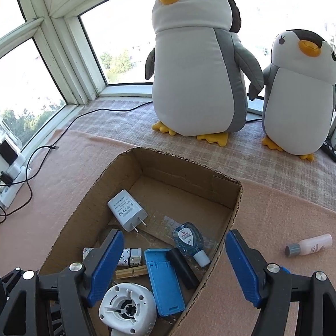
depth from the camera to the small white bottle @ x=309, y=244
I'd say 149 mm.

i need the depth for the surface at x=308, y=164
Close to 240 mm.

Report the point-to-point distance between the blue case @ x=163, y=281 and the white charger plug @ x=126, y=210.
Close to 101 mm.

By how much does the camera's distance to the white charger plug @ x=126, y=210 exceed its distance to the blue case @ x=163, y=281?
Approximately 59 mm.

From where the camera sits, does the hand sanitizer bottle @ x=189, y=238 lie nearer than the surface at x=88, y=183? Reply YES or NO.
YES

